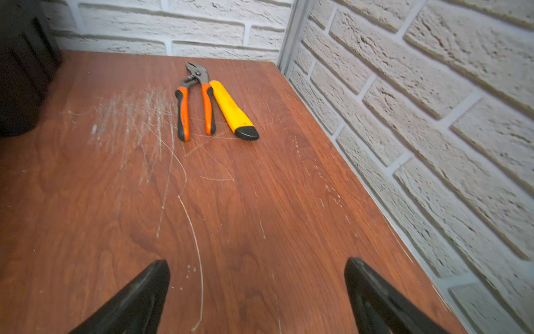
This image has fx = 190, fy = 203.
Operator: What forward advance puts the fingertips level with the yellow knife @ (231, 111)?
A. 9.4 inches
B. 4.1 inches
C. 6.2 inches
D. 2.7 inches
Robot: A. 9.4 inches
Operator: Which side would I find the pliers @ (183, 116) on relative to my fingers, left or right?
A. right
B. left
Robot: B. left
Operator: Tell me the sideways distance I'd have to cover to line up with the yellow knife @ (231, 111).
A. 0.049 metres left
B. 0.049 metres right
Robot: A. 0.049 metres left
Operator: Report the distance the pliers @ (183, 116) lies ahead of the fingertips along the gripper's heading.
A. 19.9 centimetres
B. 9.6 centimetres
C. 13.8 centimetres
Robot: A. 19.9 centimetres
